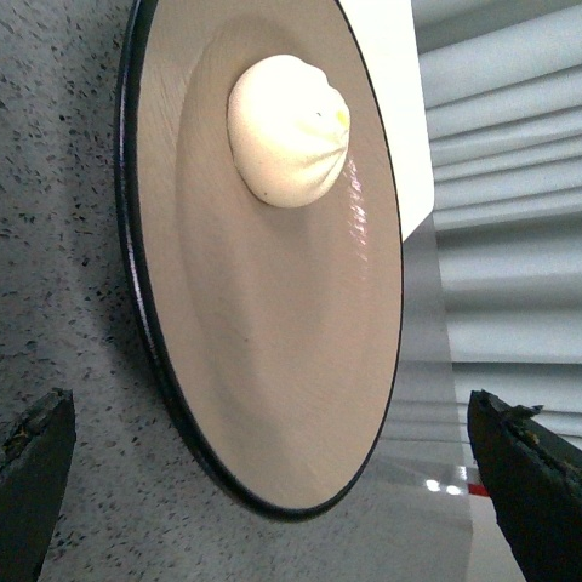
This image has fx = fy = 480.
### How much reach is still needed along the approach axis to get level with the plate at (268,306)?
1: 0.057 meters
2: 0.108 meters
2

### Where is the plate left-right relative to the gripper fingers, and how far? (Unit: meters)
right 0.012 meters

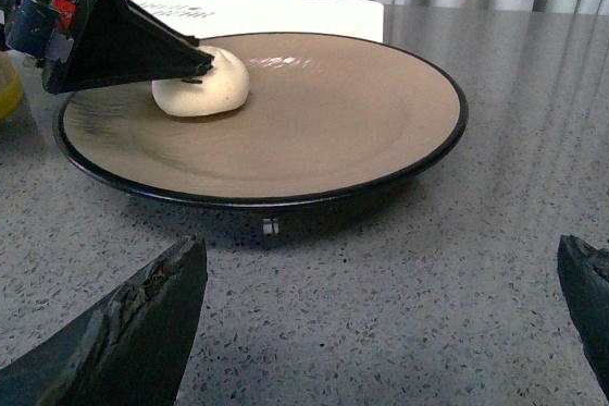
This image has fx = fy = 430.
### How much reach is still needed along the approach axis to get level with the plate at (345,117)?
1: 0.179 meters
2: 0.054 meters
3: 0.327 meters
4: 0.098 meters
1

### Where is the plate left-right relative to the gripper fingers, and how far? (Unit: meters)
left 0.004 meters

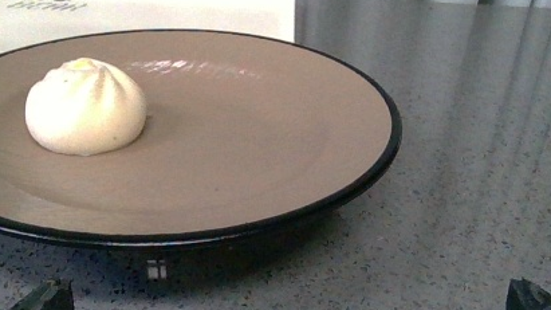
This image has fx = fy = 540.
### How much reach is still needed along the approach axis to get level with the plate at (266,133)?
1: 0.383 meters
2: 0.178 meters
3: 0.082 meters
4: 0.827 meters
2

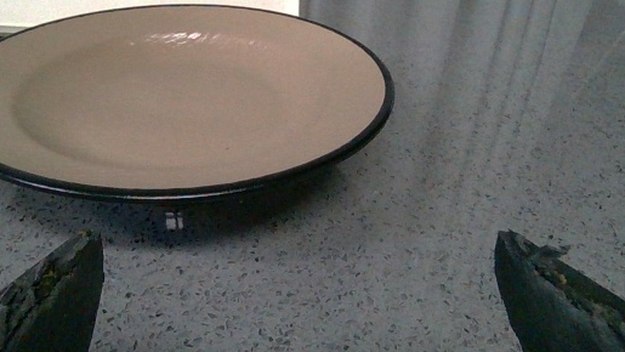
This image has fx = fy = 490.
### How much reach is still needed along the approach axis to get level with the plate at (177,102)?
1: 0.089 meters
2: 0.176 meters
2

